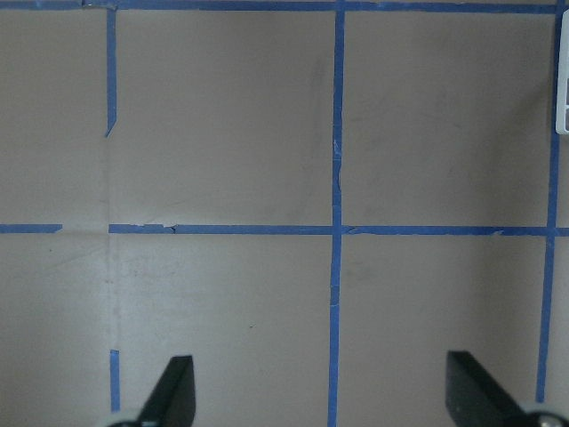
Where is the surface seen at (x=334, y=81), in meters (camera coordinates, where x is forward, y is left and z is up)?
(0.442, -0.052, 0.141)

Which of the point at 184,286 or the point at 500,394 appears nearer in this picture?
the point at 500,394

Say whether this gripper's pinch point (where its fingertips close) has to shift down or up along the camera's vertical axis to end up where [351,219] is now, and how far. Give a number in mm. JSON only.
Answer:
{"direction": "up", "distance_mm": 51}

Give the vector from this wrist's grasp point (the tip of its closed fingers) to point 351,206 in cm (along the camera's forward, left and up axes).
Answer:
(29.2, -6.0, 6.5)

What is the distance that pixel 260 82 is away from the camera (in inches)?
17.39

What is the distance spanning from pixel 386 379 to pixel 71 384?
1.167 feet

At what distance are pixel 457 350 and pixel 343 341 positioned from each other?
0.129m

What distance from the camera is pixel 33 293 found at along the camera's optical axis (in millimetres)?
457

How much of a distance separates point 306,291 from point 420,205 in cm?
15.8

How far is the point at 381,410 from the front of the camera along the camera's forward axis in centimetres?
47.0

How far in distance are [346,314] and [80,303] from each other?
11.64 inches

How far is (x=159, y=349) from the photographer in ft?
1.519

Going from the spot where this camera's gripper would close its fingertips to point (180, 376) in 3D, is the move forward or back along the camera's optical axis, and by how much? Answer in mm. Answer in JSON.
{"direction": "back", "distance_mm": 30}

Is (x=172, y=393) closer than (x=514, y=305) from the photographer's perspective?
Yes

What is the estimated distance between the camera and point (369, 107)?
44.4cm

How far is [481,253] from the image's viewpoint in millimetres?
457

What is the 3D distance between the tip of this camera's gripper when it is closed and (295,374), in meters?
0.330

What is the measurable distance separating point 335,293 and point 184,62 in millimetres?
298

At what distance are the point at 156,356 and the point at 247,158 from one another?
243 mm

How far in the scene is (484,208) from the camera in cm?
45.3

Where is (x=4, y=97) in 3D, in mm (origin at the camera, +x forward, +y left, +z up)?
(441, 302, 125)

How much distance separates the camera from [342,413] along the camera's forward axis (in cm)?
47.0

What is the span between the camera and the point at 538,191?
17.78 inches

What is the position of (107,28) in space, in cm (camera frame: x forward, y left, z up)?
(43.6, 19.0, 19.6)
